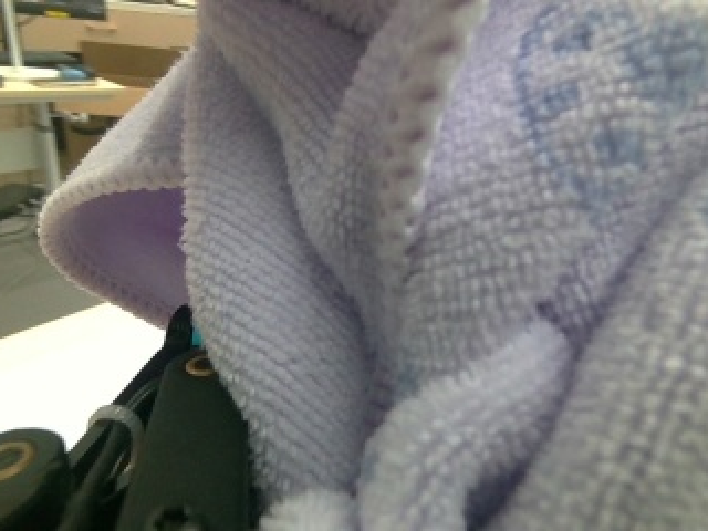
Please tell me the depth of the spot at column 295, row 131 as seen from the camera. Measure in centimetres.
It's 7.0 centimetres away.
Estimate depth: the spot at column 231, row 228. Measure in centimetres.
Looks like 7.0 centimetres.
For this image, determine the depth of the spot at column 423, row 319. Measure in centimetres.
It's about 6.1 centimetres away.
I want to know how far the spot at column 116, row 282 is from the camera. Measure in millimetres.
116 millimetres, roughly.
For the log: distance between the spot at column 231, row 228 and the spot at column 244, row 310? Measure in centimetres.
My estimate is 1.2 centimetres.
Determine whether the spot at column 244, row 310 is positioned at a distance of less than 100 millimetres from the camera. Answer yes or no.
yes
